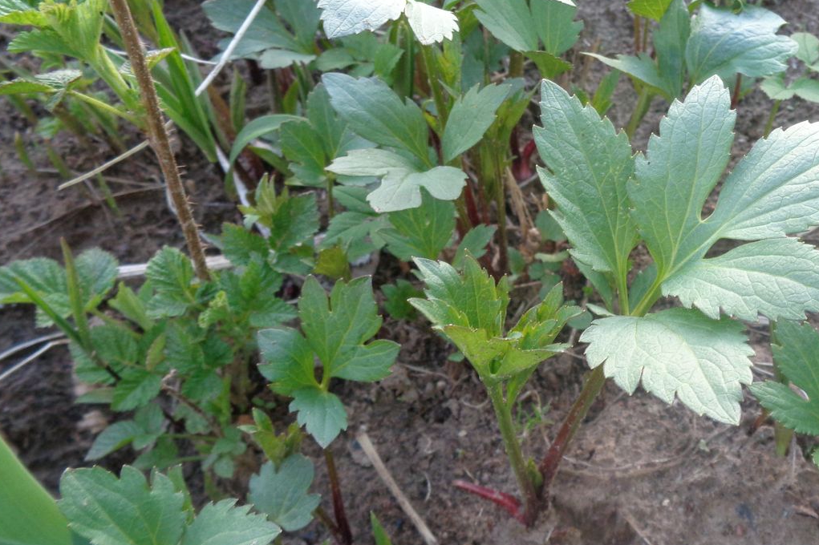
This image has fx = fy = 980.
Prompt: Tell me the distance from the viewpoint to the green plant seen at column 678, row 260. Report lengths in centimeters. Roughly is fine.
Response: About 37 centimeters from the camera.

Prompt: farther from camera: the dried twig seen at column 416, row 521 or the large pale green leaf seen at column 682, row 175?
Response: I think the dried twig.

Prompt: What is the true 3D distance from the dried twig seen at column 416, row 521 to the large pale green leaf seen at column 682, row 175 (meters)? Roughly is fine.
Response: The distance is about 0.20 meters.

